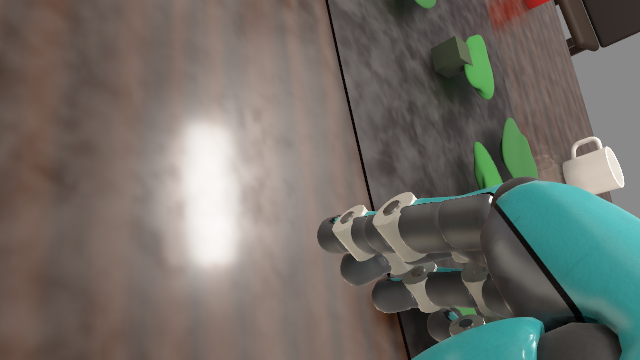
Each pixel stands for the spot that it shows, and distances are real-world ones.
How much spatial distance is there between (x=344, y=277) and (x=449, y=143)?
0.714m

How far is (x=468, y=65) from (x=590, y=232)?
84.0cm

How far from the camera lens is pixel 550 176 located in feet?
3.731

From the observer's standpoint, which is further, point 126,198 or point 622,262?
point 126,198

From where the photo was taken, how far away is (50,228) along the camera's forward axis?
0.355m

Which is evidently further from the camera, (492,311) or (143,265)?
(143,265)

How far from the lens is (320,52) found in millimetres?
653

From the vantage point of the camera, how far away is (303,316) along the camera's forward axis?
495 mm

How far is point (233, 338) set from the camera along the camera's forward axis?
0.432m

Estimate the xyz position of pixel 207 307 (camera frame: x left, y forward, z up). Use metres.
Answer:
(0.086, 0.424, -0.098)

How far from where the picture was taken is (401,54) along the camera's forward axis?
2.628 ft

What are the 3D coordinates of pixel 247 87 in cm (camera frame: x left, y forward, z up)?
(7.1, 53.8, 9.0)

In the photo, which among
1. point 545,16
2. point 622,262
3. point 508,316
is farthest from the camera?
point 545,16

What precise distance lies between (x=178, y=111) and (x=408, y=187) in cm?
33.3

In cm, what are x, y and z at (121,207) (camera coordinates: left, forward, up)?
(14.3, 39.7, -2.0)

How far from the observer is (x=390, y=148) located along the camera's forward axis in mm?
693

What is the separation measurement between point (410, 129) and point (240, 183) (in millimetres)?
330

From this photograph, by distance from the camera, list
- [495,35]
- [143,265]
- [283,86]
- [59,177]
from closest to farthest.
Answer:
1. [59,177]
2. [143,265]
3. [283,86]
4. [495,35]

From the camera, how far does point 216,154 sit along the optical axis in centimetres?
48.1

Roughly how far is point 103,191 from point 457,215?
34.5 centimetres

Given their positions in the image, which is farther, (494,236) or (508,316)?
(508,316)

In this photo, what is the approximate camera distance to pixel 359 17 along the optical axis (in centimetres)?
74.3

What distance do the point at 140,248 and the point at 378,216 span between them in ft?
1.046
